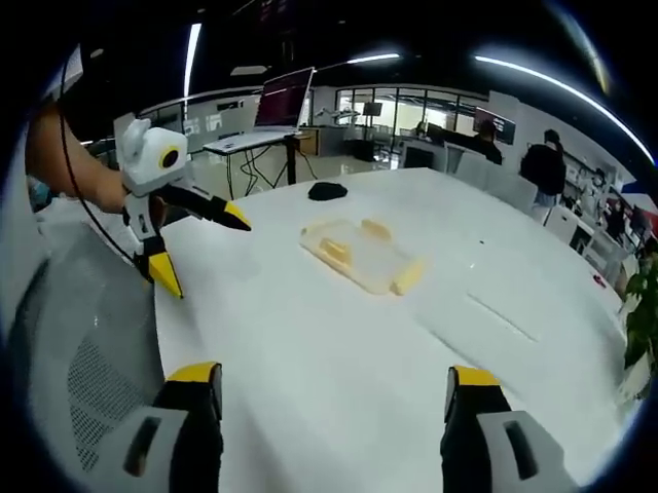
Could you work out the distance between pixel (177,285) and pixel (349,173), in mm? Approx. 3656 mm.
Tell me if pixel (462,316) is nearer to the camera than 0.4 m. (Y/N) Y.
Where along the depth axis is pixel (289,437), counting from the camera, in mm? Approx. 136 mm.
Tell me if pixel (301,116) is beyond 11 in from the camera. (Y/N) Y.
